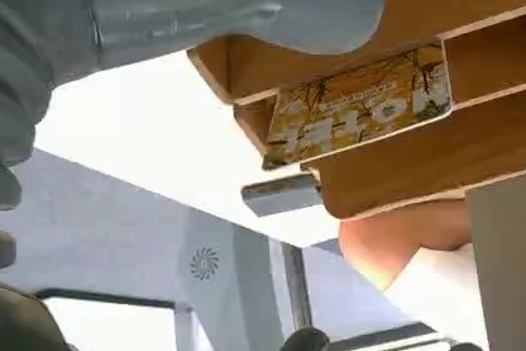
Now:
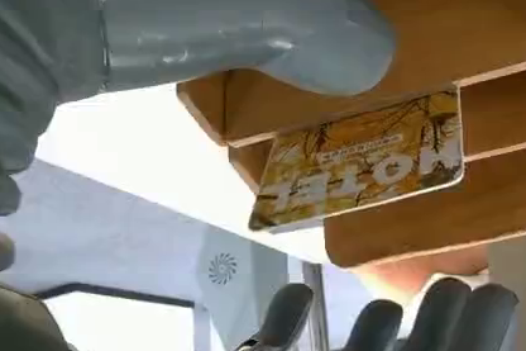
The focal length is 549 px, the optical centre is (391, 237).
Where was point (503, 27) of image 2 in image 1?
out of view
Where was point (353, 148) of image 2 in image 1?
[352, 97]
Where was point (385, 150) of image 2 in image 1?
[380, 95]
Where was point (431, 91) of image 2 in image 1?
[419, 45]
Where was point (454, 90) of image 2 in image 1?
[439, 43]
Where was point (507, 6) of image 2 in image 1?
out of view
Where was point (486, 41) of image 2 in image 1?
out of view
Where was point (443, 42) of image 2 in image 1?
[427, 0]
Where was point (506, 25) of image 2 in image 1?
out of view
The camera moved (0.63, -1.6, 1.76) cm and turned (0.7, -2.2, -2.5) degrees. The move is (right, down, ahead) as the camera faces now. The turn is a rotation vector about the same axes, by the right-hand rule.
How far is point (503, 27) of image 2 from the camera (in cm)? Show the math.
In image 1: out of view, so can't triangulate
Estimated depth ≈ 14.1 cm
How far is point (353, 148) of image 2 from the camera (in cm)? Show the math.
In image 1: (352, 97)
Lens distortion: small
With the camera's turn undone = (352, 97) rotated by (-0.7, 2.2, 2.5) degrees = (379, 103)
Parallax in y = 103 - 148 = -45 px
Pixels from centre = 103 - 237 = -134 px
Depth = (focal length × move down - pixels from centre × move ahead) / parallax = (549 × (-1.6) - (-134) × 1.76) / (-45) = (-878.4 - (-235.84)) / (-45) = -642.56 / (-45) = 14.3 cm
